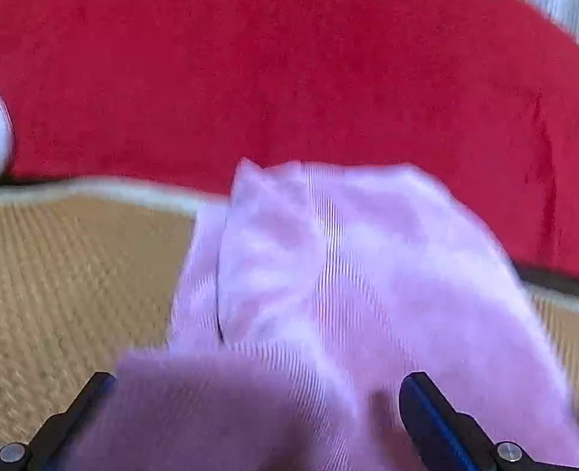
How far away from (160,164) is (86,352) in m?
0.248

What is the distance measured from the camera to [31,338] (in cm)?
21.5

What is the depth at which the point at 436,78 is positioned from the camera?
447mm

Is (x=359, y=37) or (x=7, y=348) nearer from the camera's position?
(x=7, y=348)

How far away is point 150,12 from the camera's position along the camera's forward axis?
398mm

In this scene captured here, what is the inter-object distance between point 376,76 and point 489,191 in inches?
8.44

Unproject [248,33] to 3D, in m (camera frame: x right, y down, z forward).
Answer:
(-0.047, -0.261, 0.418)

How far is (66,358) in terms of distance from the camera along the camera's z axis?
211 mm

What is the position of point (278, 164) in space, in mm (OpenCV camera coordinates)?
(-12, -83, 422)

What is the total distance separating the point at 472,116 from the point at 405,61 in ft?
0.388

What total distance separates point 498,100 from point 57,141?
61.1cm

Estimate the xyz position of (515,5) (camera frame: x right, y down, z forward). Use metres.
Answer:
(0.366, -0.373, 0.414)

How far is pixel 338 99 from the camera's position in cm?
43.2

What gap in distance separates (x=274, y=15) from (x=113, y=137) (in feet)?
0.853

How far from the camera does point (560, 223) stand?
0.459m

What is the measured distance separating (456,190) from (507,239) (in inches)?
4.22

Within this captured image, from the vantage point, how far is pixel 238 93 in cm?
41.6

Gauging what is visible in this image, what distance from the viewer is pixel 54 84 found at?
376mm

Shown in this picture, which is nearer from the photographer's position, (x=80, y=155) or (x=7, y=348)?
(x=7, y=348)

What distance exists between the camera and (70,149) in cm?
38.9

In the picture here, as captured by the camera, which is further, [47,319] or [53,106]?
[53,106]
